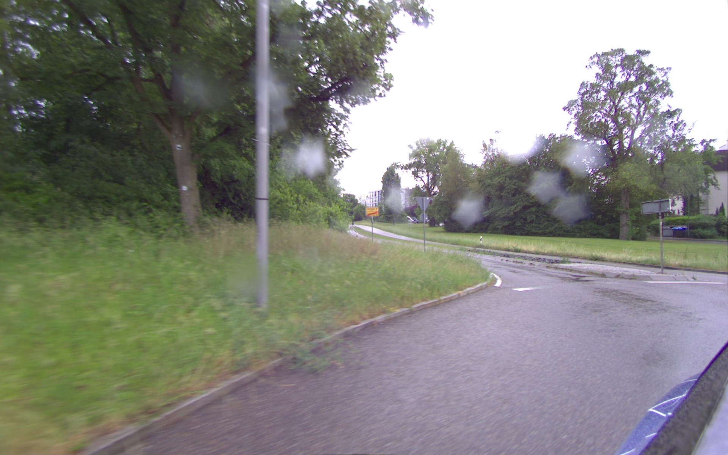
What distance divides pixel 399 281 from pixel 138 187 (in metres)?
10.6

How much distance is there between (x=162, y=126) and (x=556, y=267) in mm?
15878

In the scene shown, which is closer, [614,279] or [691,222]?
[614,279]

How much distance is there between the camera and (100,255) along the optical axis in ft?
18.7

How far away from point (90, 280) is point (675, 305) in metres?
10.4

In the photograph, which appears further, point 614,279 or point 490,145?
point 490,145

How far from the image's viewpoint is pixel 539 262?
17.8 metres

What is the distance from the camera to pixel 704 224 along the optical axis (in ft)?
173

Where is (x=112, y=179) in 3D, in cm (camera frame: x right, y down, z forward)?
(-950, -163, 1448)

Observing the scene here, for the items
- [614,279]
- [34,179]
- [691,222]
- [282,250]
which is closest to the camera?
[282,250]

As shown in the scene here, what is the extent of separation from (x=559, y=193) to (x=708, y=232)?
2014 centimetres

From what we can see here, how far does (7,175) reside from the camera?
33.4ft

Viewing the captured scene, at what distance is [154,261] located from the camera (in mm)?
5641

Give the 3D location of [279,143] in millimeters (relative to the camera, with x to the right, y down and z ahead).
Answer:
(-2718, -2586, 12786)

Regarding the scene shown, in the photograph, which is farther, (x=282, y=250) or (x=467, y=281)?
(x=467, y=281)

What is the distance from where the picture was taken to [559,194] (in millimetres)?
54142

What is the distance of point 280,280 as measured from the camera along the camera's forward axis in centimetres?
620

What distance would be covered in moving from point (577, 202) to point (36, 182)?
192 ft

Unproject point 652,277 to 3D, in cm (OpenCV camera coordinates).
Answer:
(1006, 180, 1290)

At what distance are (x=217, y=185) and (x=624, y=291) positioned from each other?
18.2 metres

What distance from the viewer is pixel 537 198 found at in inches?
2039

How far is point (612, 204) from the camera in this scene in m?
46.9

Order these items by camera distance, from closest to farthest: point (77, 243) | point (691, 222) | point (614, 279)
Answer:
1. point (77, 243)
2. point (614, 279)
3. point (691, 222)
